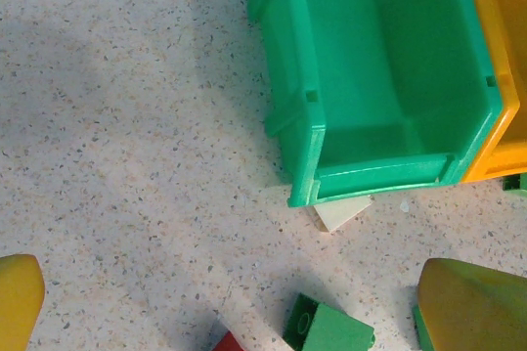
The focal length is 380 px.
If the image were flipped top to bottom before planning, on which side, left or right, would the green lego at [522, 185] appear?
Right.
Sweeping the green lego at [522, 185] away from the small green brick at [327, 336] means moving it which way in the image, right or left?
Right.
